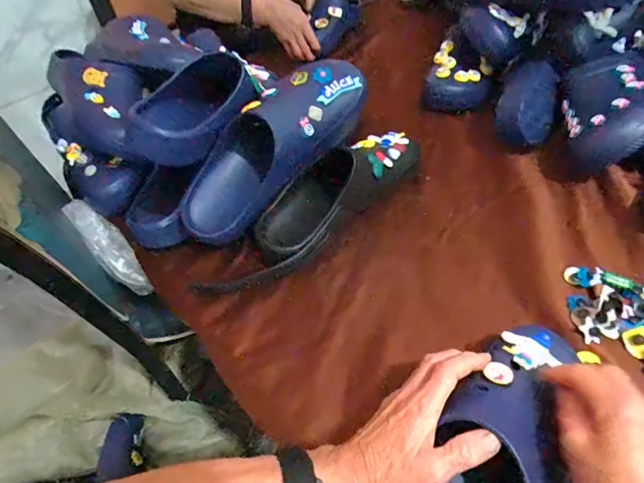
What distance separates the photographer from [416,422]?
1.045 feet

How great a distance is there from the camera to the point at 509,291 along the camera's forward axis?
1.597ft

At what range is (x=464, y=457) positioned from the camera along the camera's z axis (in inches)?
11.76

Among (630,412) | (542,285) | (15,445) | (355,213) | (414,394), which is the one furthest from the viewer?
(15,445)

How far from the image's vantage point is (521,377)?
1.180ft

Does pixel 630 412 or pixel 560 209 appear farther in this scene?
pixel 560 209

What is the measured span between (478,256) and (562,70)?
0.349 metres

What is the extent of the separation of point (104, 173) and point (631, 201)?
0.734m

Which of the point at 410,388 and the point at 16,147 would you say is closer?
the point at 410,388

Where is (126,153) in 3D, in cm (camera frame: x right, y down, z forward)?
(-27.9, -12.7, 59.0)

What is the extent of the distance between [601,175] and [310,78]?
421mm

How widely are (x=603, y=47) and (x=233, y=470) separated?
0.737 m

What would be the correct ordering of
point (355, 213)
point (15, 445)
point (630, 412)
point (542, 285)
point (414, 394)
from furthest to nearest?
1. point (15, 445)
2. point (355, 213)
3. point (542, 285)
4. point (414, 394)
5. point (630, 412)

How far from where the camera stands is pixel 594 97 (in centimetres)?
59.5

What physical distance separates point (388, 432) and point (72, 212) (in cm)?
53.8

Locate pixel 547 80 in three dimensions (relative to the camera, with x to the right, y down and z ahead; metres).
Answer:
(0.355, -0.252, 0.642)

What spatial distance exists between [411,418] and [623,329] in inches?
11.14

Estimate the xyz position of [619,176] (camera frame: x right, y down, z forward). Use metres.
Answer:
(0.404, -0.088, 0.554)

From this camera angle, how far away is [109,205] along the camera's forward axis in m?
0.623

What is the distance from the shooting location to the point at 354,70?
0.552 meters

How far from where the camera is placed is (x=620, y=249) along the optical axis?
20.18 inches

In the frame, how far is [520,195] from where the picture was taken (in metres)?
0.580
